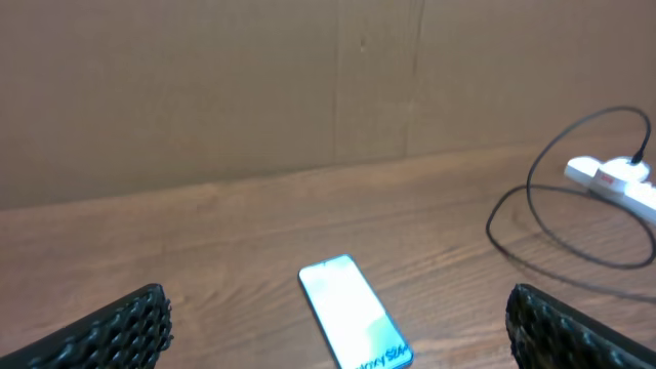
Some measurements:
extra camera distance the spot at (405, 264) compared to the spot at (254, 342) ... 9 centimeters
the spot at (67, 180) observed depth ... 57 centimeters
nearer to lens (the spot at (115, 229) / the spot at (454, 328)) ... The spot at (454, 328)
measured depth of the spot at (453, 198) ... 57 centimeters
